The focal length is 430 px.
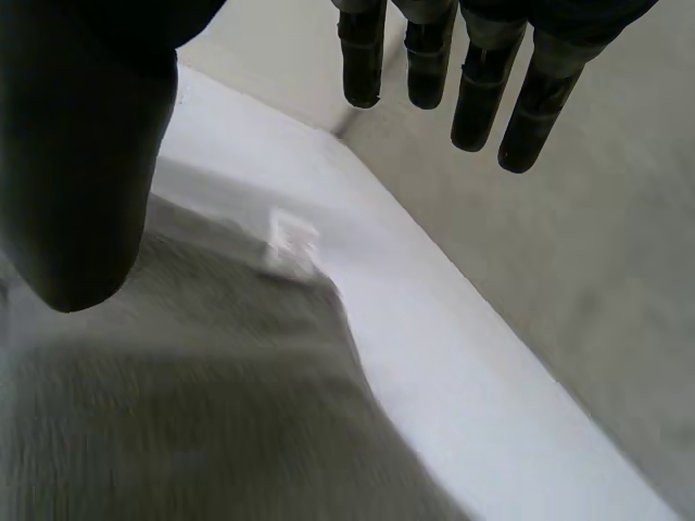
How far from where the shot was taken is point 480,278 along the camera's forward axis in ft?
2.297

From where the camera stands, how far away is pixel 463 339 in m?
0.516

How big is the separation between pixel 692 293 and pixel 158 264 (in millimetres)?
601

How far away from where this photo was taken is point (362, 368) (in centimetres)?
34.9

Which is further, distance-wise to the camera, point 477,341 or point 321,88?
point 321,88

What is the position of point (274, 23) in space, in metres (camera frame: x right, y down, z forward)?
(-0.117, -0.395, 0.718)

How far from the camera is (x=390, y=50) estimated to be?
86.1cm

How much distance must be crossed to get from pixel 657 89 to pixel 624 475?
0.496 meters

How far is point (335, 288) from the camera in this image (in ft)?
1.369

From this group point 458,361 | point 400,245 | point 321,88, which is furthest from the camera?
point 321,88

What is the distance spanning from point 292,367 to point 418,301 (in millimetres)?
263

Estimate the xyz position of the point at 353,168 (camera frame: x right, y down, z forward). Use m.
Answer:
(0.018, -0.167, 0.810)

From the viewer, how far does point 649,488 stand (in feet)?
1.697

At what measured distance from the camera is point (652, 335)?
0.541 m

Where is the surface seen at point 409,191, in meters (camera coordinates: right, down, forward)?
(0.125, -0.124, 0.810)

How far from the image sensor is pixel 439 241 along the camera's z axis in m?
0.756

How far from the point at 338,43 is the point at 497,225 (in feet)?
1.474

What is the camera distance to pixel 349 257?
49.1cm

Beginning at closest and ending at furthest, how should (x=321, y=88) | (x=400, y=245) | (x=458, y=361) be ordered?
(x=458, y=361)
(x=400, y=245)
(x=321, y=88)

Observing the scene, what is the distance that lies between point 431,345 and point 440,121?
0.485 metres

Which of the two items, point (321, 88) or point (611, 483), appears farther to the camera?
point (321, 88)

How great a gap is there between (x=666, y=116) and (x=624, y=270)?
209 mm

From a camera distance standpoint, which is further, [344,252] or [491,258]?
[491,258]
